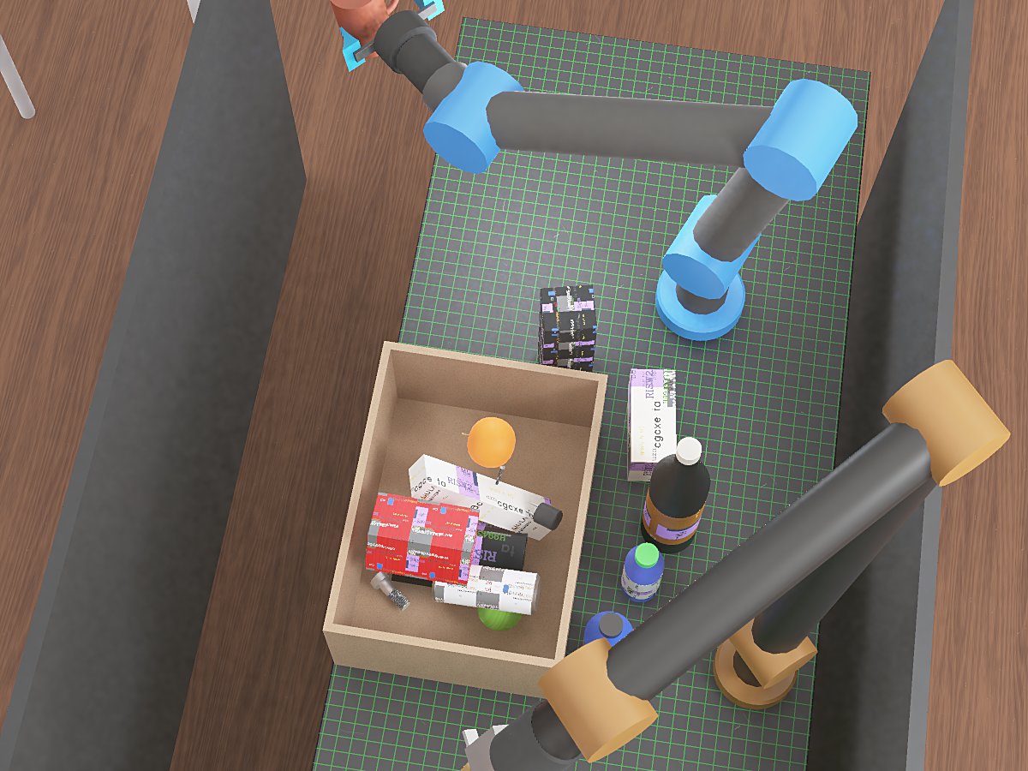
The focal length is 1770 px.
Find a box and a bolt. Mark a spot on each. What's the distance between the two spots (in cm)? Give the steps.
Box: at (421, 539), depth ≈ 219.7 cm
Bolt: at (389, 589), depth ≈ 236.3 cm
Offset in the image plane ≈ 9.7 cm
Depth offset = 236.3 − 219.7 = 16.6 cm
Straight-line distance = √(offset in the image plane² + depth offset²) = √(9.7² + 16.6²) = 19.2 cm
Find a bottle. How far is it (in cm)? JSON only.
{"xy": [642, 572], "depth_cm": 228.5}
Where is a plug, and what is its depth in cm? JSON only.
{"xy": [546, 516], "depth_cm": 230.1}
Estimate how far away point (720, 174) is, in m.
2.642
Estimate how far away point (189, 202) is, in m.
2.498
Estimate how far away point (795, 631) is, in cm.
209.5
